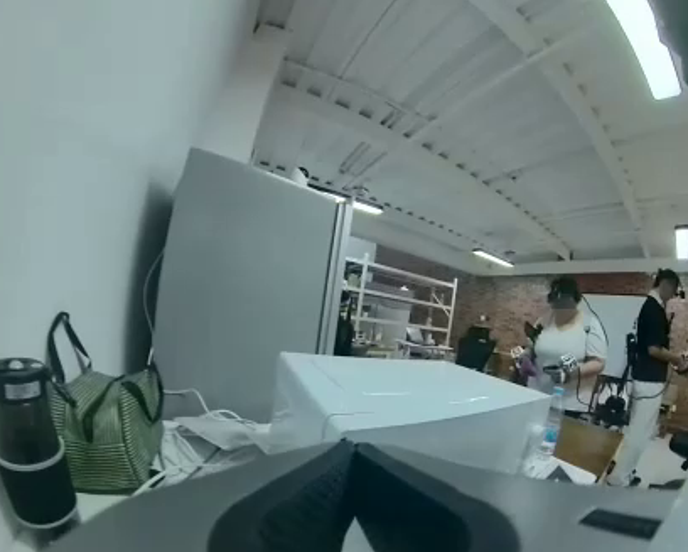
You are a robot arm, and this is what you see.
The microwave @ [405, 402]: more than 0.6 ft from the lens or not? (yes/no)

yes

Report the depth value at the spot at [228, 130]. [feet]

4.2

i need the depth for the spot at [179, 405]
[feet]

1.9

camera to the spot at [564, 173] distance pls
[feet]

7.3

The spot at [457, 194] or the spot at [499, 281]: which one is nearer the camera?

spot at [457, 194]

Say which is more distant from the camera: the spot at [494, 233] or the spot at [235, 233].

spot at [494, 233]

distance the spot at [499, 281] and the microwave @ [405, 402]
[feet]

18.5

How far does the spot at [457, 194] sit from the spot at [235, 233] (feet)?

11.3

